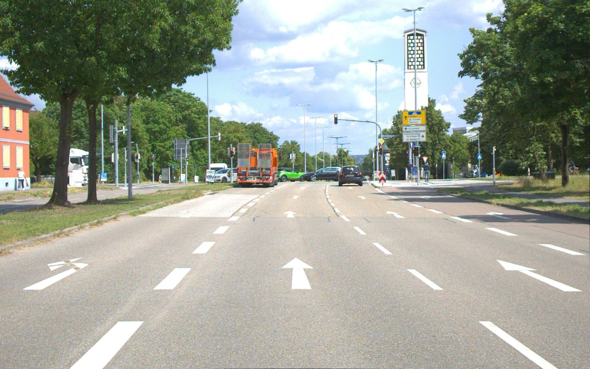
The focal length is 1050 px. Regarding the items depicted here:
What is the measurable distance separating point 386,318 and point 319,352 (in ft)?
7.49

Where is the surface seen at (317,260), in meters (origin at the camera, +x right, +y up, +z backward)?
(0.41, -1.34, -17.79)

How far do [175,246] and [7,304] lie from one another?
28.9ft

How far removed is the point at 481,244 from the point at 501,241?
1.00 m

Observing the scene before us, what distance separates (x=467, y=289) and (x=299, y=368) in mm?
6088

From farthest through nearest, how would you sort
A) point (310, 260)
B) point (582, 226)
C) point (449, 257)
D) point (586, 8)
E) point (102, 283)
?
point (586, 8), point (582, 226), point (449, 257), point (310, 260), point (102, 283)

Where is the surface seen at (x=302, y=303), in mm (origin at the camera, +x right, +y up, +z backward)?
(107, -1375, -11912)

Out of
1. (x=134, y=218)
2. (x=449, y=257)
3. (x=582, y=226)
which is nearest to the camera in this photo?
(x=449, y=257)

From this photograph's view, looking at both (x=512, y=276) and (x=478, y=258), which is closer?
(x=512, y=276)

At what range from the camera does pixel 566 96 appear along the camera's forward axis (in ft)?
162

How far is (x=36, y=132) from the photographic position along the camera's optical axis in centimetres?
7838

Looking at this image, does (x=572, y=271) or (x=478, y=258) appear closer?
(x=572, y=271)

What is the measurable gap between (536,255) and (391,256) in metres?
2.76

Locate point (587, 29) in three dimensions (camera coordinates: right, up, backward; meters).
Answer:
(12.58, 6.41, -45.05)

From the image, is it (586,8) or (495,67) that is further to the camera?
(495,67)

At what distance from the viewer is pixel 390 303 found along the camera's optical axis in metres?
12.0

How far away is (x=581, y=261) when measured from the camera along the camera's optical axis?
1836 centimetres

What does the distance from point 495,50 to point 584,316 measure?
47.0 metres

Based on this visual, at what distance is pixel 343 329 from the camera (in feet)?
32.8

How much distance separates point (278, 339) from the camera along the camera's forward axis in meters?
9.34

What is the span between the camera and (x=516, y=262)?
1795 cm

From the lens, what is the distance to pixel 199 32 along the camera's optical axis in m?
37.3

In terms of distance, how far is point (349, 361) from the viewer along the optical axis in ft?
27.4
